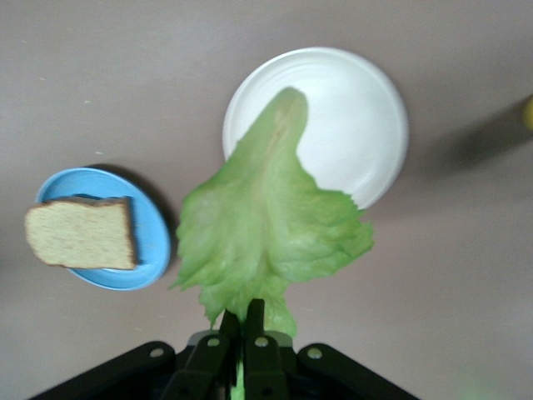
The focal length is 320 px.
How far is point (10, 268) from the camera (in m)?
0.545
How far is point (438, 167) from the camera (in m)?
0.376
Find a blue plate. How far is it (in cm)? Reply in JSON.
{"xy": [86, 182], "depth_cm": 43.3}
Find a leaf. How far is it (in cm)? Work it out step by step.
Position in the image: (260, 229)
Endpoints: (217, 173), (331, 274)
Size in pixels = √((331 - 217)² + (274 - 173)²) = 152 px
Physical size ≈ 7.1 cm
Distance = focal length × physical size / size in pixels = 320 × 7.1 / 152 = 14.9 cm
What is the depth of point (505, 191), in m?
0.375
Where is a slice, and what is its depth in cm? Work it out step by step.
Position in the image: (72, 232)
Endpoints: (26, 233), (132, 233)
Size in pixels = 132 - 26 = 106 px
Physical size ≈ 14.7 cm
Distance = focal length × physical size / size in pixels = 320 × 14.7 / 106 = 44.4 cm
